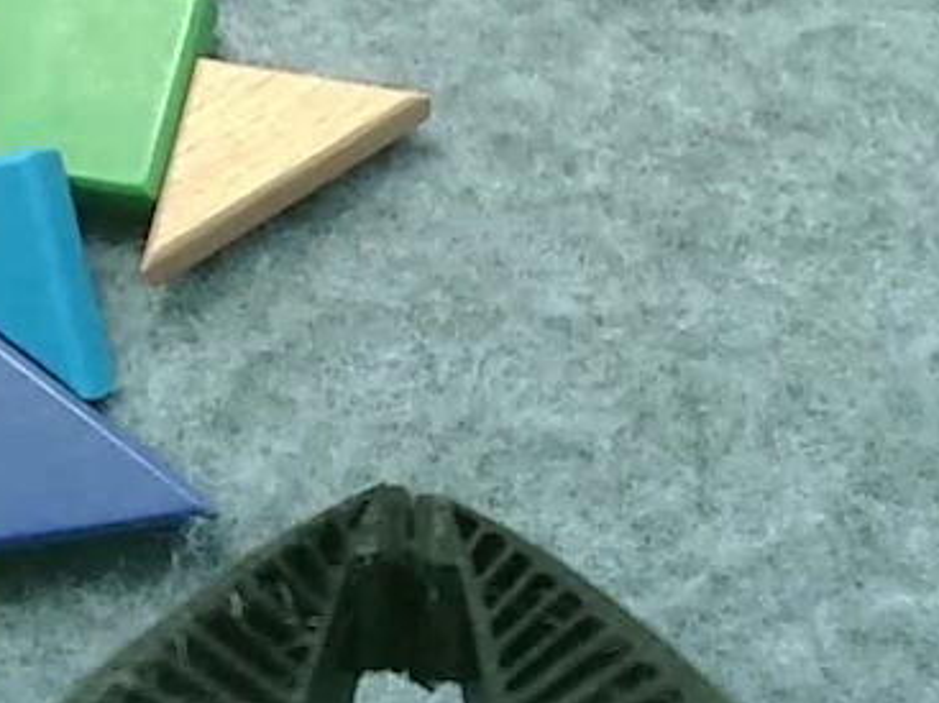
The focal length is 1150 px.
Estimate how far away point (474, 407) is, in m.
0.165
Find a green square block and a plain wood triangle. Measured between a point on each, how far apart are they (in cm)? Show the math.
Green square block: at (72, 62), depth ≈ 16.7 cm
Plain wood triangle: at (264, 134), depth ≈ 16.5 cm
Difference in the image plane ≈ 3.0 cm
Depth difference = 16.7 − 16.5 = 0.2 cm
Distance = √(difference in the image plane² + depth difference²) = √(3.0² + 0.2²) = 3.0 cm
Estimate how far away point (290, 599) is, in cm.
10.7
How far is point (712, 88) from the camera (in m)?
0.183
